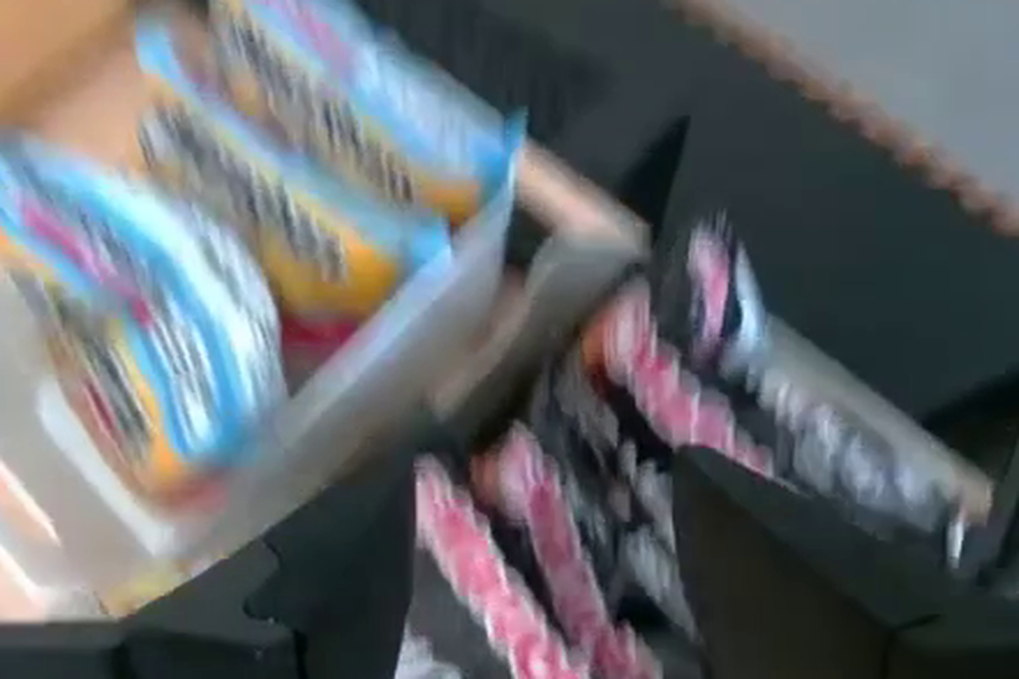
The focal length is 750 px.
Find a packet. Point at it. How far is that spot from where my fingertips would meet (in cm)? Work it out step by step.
Where the fingertips would meet: pixel (550, 478), depth ≈ 10.9 cm
Packet: pixel (389, 123), depth ≈ 22.7 cm
Ahead = object depth - fingertip depth = 22.7 - 10.9 = 11.8 cm
Right of the fingertips ≈ -3.7 cm
Down from the fingertips ≈ -8.8 cm
Straight-line distance = sqrt(ahead^2 + right^2 + down^2) = sqrt(11.8^2 + (-3.7)^2 + (-8.8)^2) = 15.2 cm
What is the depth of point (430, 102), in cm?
22.4
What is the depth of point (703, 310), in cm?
19.4
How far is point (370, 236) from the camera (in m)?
0.230
